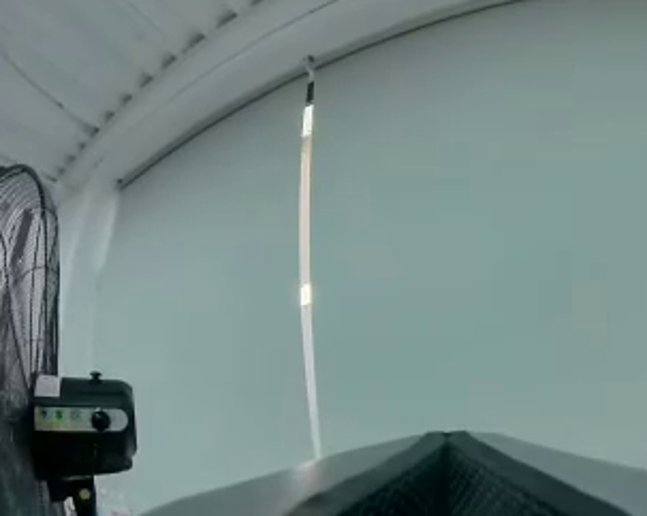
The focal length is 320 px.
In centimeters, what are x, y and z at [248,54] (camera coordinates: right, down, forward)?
(-44.3, -104.9, 161.5)

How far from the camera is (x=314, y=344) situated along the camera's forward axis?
1.04m

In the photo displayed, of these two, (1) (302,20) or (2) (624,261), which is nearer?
(2) (624,261)

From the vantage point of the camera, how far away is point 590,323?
1.940 ft

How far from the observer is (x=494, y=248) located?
798 mm

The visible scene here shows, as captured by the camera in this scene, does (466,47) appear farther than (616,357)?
Yes

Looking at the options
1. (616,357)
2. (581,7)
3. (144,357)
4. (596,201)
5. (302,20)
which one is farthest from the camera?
(144,357)

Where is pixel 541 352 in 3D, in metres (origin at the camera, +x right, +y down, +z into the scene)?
(0.522, 0.240, 0.644)

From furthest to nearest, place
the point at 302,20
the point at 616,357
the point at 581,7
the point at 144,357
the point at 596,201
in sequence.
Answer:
the point at 144,357 → the point at 302,20 → the point at 581,7 → the point at 596,201 → the point at 616,357

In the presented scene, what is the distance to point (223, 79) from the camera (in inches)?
68.91

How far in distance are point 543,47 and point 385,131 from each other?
27.58 inches

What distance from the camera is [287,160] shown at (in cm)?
140.8

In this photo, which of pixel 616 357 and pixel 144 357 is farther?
pixel 144 357

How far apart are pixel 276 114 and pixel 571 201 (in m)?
1.39

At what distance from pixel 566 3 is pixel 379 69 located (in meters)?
0.89

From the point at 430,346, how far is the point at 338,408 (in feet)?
1.12

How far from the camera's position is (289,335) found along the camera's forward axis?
1106mm

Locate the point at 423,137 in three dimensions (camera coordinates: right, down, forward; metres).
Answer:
(0.330, -0.430, 1.057)

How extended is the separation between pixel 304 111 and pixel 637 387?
1.62m

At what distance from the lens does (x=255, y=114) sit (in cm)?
170.5

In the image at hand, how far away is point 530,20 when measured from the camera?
97.6cm

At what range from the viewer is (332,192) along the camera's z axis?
1.20 m

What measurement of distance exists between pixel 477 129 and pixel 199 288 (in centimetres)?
129.4
